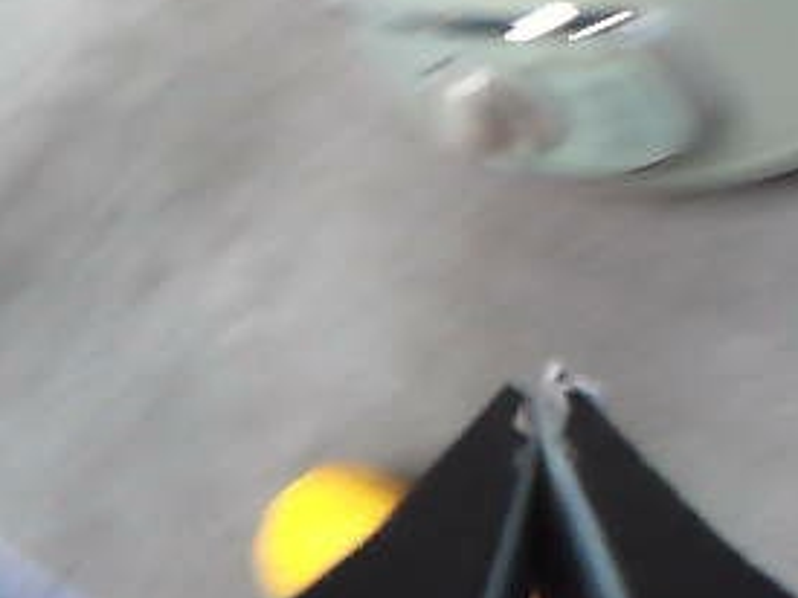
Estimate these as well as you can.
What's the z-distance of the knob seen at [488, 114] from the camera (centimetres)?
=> 37.7 centimetres.
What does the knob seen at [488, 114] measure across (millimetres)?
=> 37 millimetres.
